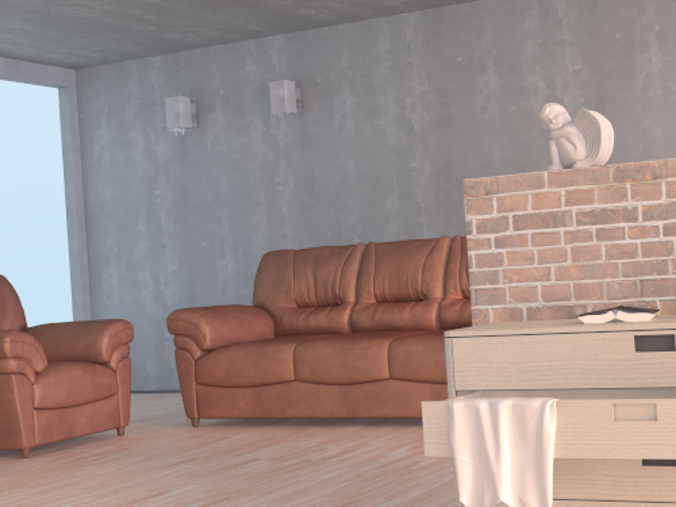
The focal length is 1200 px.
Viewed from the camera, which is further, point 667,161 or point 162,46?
point 162,46

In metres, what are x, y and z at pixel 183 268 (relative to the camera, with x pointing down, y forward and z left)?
(0.11, 8.82, 1.12)

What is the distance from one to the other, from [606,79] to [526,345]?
4.42 metres

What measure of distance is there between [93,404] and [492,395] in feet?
11.3

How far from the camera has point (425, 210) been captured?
308 inches

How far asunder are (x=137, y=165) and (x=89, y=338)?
281 centimetres

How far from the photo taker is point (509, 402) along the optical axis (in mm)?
2918

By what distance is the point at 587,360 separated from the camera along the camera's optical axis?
3042 mm

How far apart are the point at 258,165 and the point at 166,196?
2.72 ft

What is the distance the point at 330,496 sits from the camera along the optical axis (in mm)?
4261

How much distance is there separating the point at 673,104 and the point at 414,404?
2.52m

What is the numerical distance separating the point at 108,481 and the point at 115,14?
3.51 metres

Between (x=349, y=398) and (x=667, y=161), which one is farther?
(x=349, y=398)

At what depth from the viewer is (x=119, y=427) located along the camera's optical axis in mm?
6491

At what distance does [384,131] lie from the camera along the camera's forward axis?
7.97 m

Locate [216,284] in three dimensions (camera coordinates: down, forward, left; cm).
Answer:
(22, 867, 86)

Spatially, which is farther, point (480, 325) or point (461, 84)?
point (461, 84)

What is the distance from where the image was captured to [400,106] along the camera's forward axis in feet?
25.9

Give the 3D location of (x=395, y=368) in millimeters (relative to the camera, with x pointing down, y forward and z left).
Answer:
(575, 5982, -288)

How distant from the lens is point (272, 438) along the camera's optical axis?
19.5 feet

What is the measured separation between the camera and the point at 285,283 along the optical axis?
7143 millimetres

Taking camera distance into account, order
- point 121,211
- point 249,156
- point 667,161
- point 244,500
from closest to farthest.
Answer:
point 667,161 → point 244,500 → point 249,156 → point 121,211

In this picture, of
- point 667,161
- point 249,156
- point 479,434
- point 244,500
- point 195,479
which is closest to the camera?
point 479,434
